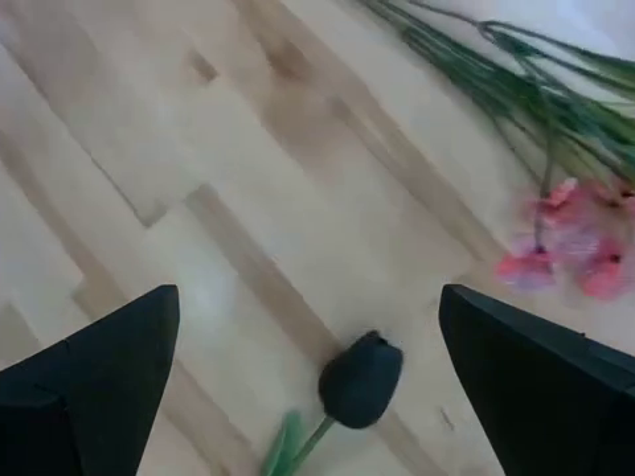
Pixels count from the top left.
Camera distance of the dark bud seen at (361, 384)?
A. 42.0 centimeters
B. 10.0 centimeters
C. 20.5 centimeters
C
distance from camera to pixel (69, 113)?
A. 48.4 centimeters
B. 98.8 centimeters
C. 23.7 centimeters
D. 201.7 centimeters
C
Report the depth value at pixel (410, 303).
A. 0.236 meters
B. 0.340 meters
A
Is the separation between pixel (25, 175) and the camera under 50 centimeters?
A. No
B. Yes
B
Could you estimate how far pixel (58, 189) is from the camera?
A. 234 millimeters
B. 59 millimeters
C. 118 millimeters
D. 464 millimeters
A
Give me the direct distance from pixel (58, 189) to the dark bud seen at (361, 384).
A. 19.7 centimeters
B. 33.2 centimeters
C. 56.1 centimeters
A
